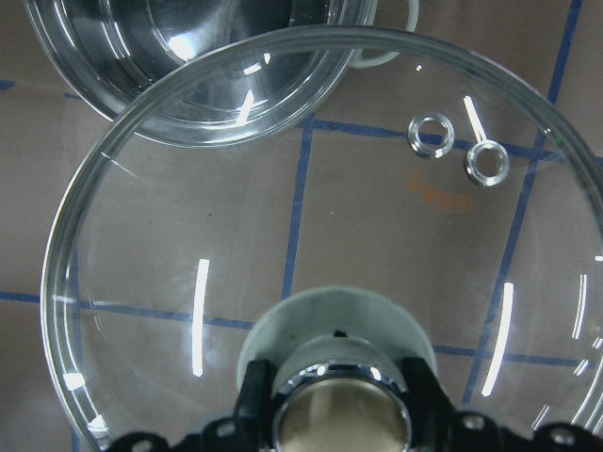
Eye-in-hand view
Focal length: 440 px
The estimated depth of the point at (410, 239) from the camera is forty-eight centimetres.
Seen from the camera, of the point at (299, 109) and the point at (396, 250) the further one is the point at (396, 250).
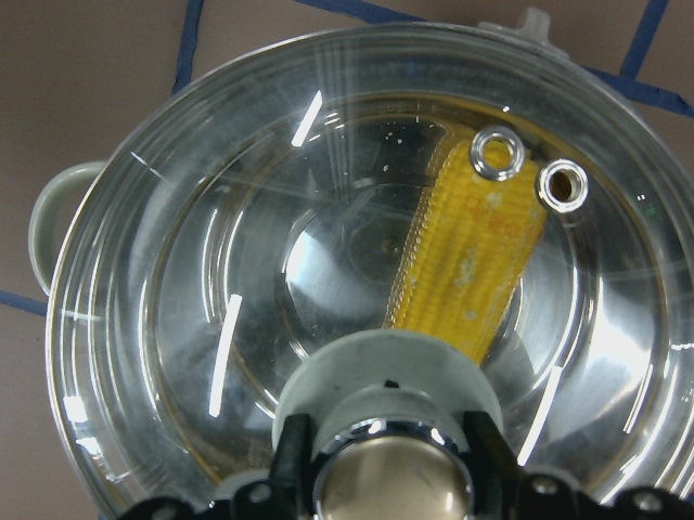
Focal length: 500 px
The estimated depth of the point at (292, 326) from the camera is twenty-seven centimetres.
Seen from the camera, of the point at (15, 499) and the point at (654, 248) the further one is the point at (15, 499).
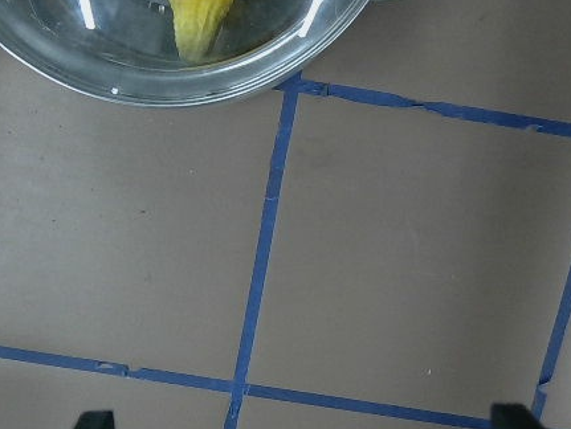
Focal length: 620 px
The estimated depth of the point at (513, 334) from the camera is forty-nine centimetres.
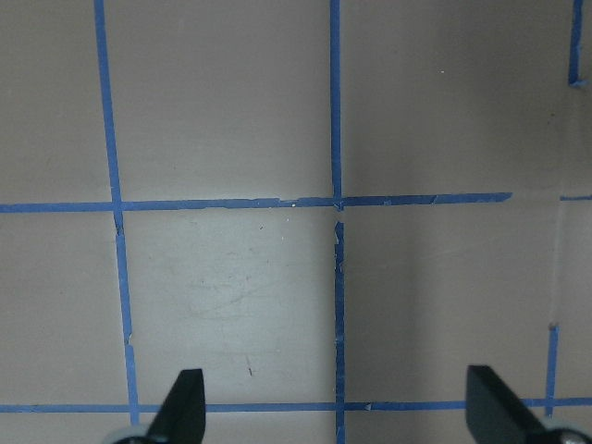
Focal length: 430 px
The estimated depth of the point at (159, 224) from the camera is forty-seven centimetres.
